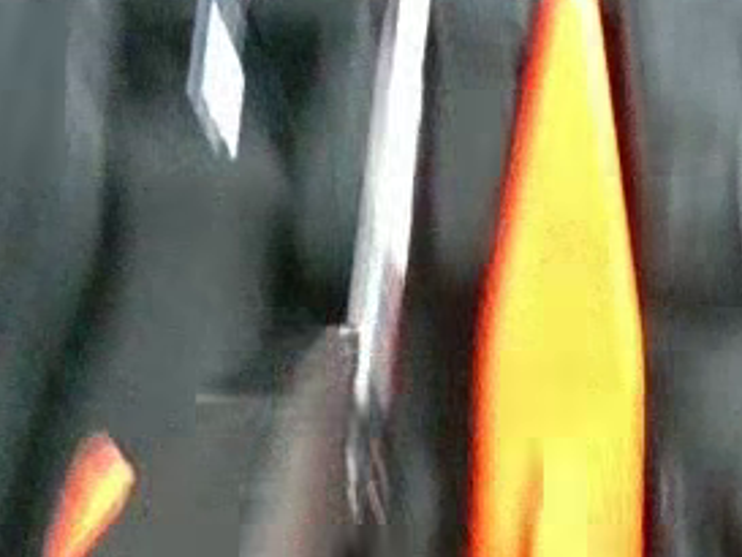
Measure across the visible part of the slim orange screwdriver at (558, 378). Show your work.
Physical span ≈ 1.7 cm
Edge pixels: (475, 377), (641, 380)
Span in pixels = √((641 - 475)² + (380 - 377)²) = 166 px
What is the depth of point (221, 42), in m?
0.132
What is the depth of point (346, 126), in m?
0.128
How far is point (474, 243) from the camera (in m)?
0.126
